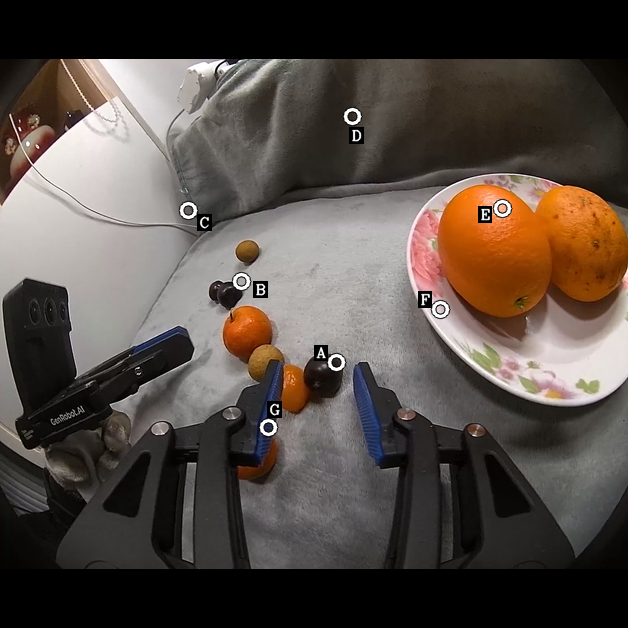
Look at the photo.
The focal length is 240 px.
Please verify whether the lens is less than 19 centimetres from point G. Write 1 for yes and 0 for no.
1
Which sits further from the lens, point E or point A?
Point A, it's more distant.
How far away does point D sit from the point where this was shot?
Its depth is about 19.2 centimetres.
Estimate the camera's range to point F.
Roughly 10.8 centimetres from the viewpoint.
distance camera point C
40.7 centimetres from the camera.
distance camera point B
I'd estimate 25.9 centimetres.
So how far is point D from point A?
Close to 23.9 centimetres.
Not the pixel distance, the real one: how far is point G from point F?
Straight line: 9.4 centimetres.
